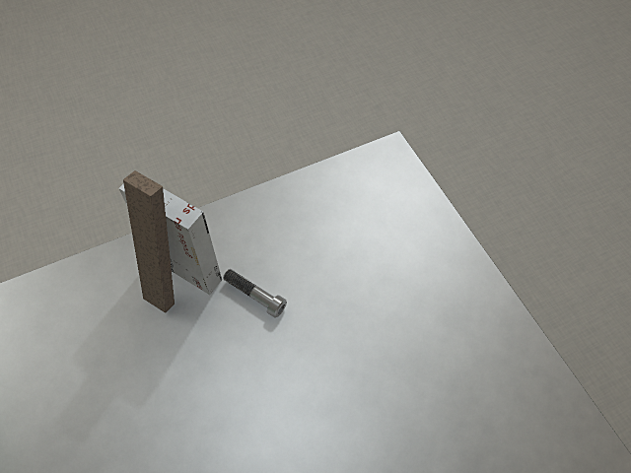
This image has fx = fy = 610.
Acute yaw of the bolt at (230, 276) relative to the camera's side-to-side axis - 34 degrees
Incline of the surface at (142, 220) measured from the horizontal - 78 degrees
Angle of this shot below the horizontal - 59 degrees
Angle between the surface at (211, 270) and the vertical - 0 degrees
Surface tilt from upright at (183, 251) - 0 degrees
